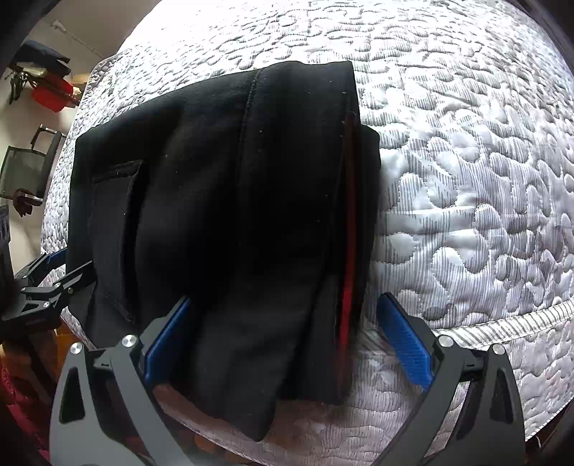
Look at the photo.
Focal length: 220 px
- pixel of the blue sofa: no blue sofa in view
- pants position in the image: [233, 215]
